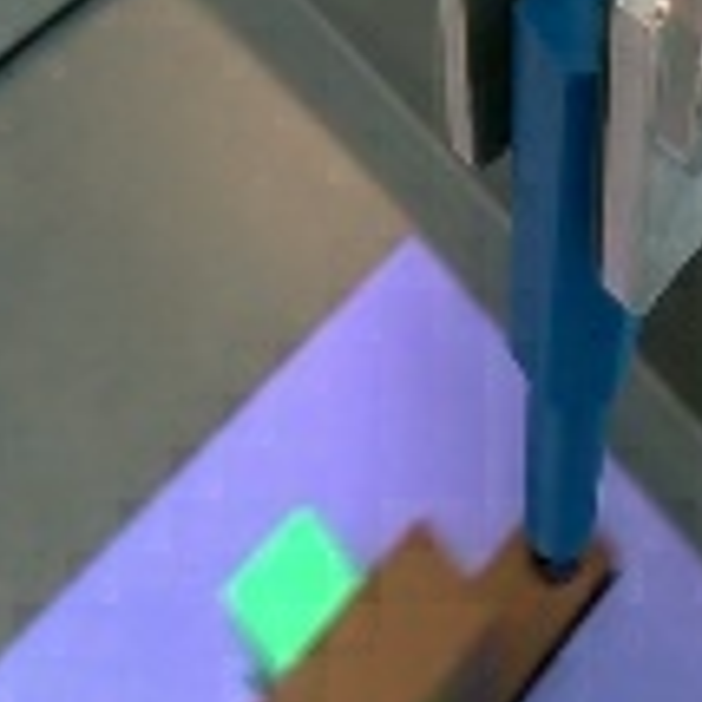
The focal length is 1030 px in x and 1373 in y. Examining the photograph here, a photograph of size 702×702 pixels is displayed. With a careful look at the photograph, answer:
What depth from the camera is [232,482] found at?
375mm

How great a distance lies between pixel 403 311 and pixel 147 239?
149 mm

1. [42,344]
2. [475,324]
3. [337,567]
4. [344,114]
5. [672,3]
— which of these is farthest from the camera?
[344,114]

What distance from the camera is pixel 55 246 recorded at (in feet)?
1.618

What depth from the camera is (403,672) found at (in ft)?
0.851

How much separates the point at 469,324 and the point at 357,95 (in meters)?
0.155

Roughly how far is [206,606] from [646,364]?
0.202 metres

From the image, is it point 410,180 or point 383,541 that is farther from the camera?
point 410,180

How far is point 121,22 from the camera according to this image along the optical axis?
1.790 feet

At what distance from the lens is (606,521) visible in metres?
0.353

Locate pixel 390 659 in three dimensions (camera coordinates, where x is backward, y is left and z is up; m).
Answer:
(-0.261, -0.010, -0.059)

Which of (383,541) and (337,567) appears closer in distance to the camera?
(337,567)

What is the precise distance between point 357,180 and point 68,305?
5.33 inches

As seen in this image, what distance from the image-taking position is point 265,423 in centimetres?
38.3

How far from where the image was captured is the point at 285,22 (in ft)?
1.760

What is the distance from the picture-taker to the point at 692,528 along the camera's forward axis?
0.404m

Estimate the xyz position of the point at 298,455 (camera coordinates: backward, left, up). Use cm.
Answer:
(-37.6, 1.8, -2.9)

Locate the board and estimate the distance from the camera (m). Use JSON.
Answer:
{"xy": [95, 679], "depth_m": 0.352}
